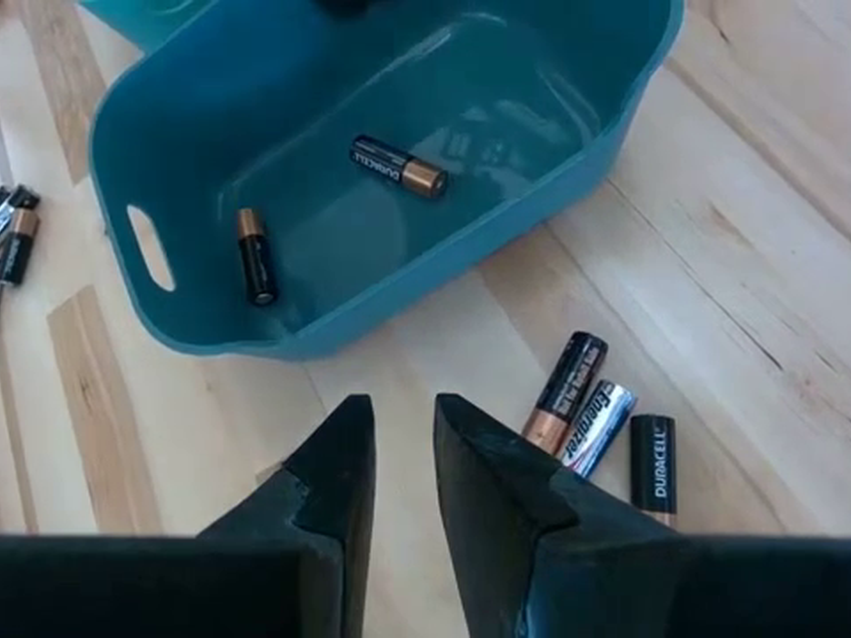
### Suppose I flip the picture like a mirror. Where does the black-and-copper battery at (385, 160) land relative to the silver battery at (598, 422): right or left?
right

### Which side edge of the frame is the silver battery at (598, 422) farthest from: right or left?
left

